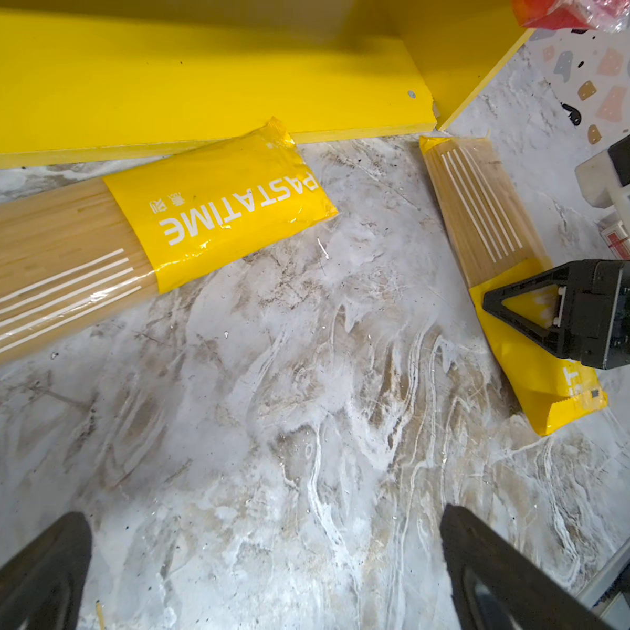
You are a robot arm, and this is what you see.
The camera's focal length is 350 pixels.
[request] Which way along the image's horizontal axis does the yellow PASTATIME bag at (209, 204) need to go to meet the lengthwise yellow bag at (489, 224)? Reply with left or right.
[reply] Right
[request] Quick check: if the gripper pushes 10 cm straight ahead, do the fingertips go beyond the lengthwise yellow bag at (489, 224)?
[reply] No
